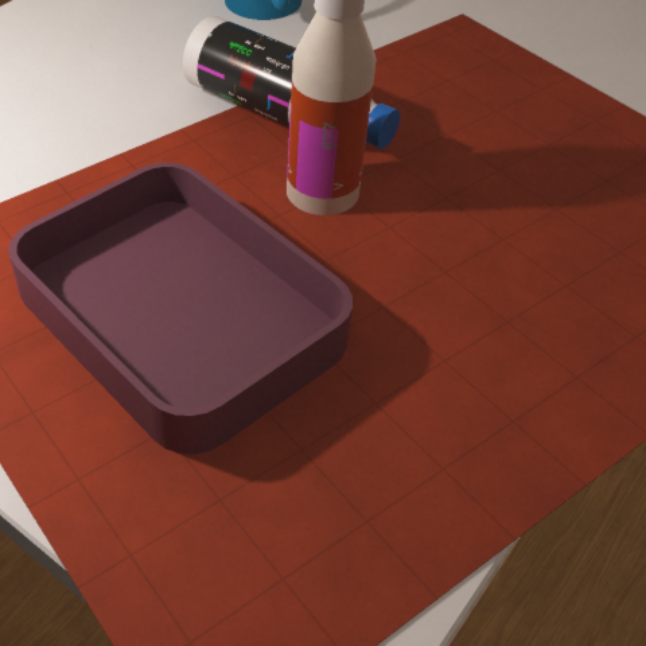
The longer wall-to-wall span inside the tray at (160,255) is 18.2 cm.
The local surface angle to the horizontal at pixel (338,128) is 90 deg.
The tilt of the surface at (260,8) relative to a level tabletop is 85 deg.
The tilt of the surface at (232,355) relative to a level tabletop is 0 deg.
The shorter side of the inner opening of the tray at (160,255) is 13.2 cm.
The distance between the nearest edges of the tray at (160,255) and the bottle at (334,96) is 5.6 cm.
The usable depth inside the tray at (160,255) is 3.1 cm.
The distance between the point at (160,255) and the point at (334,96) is 15.2 cm.
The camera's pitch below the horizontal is 47 deg.
